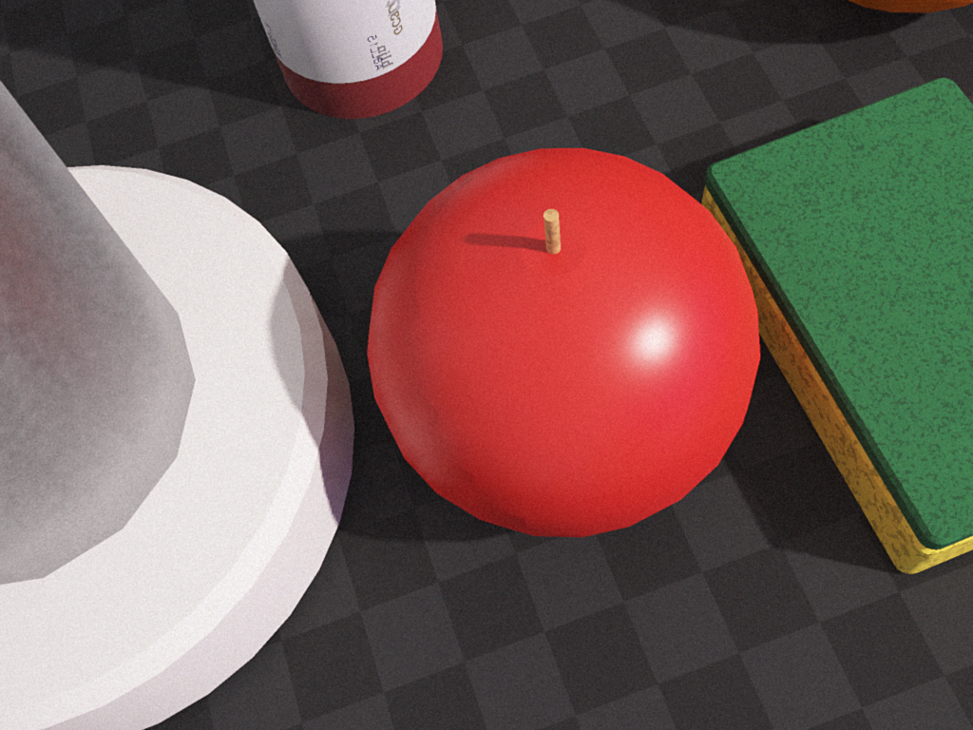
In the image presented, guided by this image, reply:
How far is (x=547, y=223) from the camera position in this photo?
0.564ft

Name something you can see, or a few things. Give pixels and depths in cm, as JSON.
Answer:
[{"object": "sponge", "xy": [872, 300], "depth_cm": 22.3}]

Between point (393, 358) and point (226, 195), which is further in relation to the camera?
point (226, 195)

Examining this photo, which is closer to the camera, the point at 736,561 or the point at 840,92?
the point at 736,561

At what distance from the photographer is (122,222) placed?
0.791 ft

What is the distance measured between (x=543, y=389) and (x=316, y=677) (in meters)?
0.09

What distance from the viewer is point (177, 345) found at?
215 mm

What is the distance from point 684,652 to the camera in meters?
0.22

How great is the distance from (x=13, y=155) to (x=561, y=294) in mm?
89

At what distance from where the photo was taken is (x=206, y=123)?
0.30 meters

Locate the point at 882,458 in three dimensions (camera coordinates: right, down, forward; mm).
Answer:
(80, 19, 208)

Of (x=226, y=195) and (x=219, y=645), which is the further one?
(x=226, y=195)

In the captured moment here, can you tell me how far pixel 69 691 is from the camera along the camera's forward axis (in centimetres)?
19.4

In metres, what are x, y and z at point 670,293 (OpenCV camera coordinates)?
(0.032, -0.013, 0.180)

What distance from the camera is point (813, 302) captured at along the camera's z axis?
224 millimetres

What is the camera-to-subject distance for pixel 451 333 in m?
0.18

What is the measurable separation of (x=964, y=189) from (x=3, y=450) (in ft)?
0.68

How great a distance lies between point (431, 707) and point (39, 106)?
213mm
